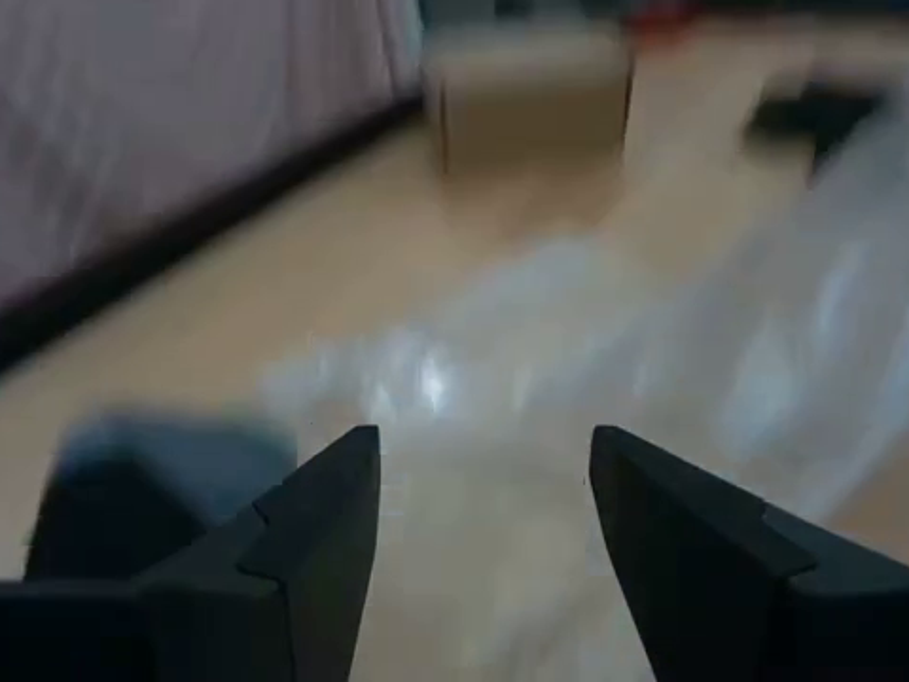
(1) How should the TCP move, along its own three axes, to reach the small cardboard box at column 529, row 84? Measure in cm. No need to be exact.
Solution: right: 4, up: 8, forward: 26
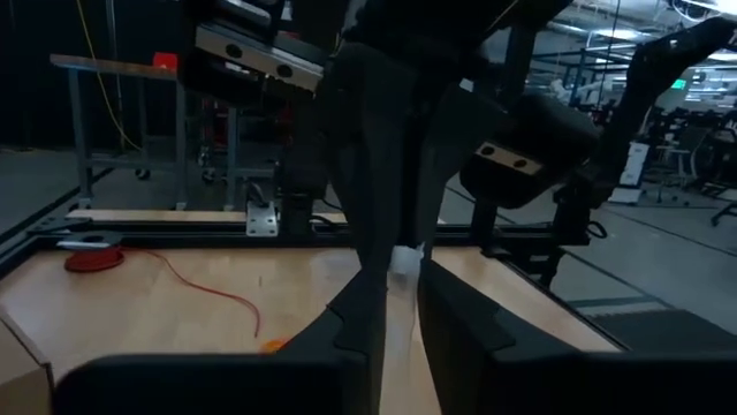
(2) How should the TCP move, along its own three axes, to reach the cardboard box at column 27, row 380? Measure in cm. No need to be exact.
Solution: left: 25, down: 14, forward: 10
